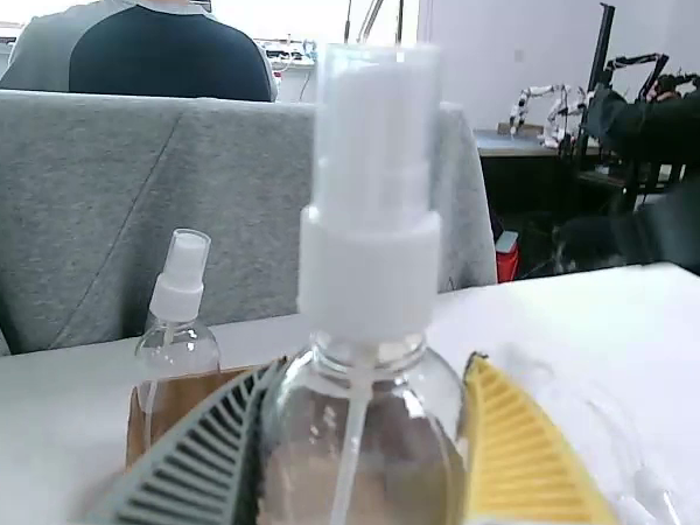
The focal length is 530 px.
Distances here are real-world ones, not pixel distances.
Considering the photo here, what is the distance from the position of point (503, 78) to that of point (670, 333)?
2.454 meters

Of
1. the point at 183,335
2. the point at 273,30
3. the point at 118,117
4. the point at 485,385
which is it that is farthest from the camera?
the point at 273,30

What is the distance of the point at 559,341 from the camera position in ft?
1.436

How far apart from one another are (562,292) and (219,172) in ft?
1.145

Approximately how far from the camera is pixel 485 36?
255.8 cm

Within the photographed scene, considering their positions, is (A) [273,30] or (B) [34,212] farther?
(A) [273,30]

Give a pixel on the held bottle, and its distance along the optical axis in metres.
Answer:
(358, 448), 0.088 metres

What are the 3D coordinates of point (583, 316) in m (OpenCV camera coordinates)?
(0.211, 0.049, 0.477)

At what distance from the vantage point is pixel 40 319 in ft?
1.367

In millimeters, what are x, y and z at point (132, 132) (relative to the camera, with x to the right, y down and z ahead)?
(-158, -94, 383)

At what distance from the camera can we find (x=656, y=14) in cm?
248.8

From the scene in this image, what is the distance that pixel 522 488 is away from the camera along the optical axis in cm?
7.8

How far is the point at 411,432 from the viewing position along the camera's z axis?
9.0 centimetres

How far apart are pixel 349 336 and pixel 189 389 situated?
213 millimetres

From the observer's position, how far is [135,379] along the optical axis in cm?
39.9

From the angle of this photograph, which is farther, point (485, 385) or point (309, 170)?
point (309, 170)

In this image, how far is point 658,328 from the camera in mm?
452

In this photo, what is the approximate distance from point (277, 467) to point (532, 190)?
2.060m
